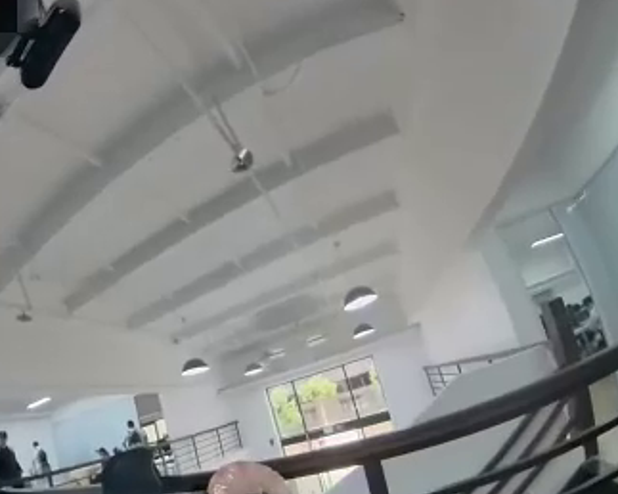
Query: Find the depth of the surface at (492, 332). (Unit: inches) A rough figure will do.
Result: 134 inches.
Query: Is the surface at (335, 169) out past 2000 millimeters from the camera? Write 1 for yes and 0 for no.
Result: 1
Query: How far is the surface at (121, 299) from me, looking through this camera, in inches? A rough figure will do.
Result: 161 inches.
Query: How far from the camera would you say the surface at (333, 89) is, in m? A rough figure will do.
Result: 2.98 meters.
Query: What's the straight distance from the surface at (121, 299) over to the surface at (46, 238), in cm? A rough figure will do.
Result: 207 centimeters.
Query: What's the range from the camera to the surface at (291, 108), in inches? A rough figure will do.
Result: 117 inches.
